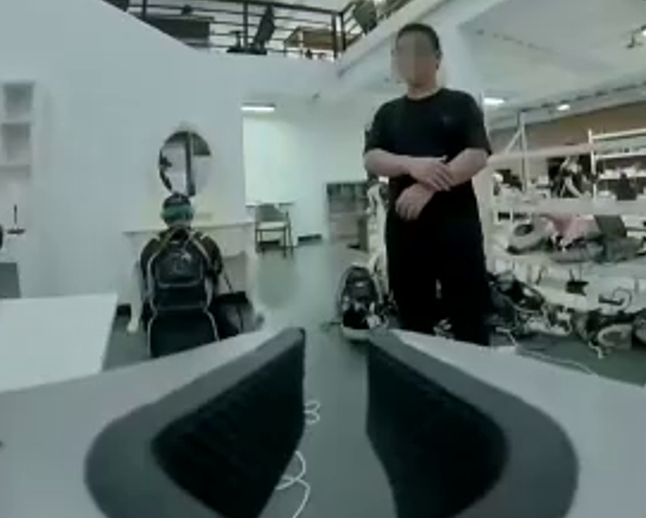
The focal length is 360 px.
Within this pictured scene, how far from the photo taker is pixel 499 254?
9.867 feet

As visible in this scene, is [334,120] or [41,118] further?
[334,120]

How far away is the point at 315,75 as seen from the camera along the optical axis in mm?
4730

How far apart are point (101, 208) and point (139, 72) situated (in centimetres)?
119.0

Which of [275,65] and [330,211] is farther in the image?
[330,211]

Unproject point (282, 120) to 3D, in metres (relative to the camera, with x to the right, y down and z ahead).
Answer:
(-0.703, -2.291, 5.722)

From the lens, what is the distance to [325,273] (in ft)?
13.939

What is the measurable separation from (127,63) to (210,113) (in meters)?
0.854

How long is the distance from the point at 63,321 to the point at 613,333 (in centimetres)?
245.4

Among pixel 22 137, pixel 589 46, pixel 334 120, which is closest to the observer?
pixel 22 137

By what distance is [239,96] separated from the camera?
9.840 ft

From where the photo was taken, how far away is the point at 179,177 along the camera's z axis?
292.1 centimetres

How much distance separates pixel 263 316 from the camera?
293.0cm

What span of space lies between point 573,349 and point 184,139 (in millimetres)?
3202

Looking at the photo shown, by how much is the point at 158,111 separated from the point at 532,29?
3.779m

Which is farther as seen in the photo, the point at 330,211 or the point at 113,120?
the point at 330,211

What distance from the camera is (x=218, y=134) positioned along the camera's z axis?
2992 mm

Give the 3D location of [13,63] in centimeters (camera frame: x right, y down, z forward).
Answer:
(-258.9, -139.9, 213.5)

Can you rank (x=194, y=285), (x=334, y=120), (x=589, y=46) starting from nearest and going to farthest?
(x=194, y=285) → (x=589, y=46) → (x=334, y=120)

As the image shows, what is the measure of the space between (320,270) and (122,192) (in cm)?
239.8

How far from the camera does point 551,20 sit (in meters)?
2.605

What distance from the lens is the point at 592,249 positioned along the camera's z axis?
2186 millimetres

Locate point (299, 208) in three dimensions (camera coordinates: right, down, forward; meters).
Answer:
(-0.407, -0.834, 6.101)
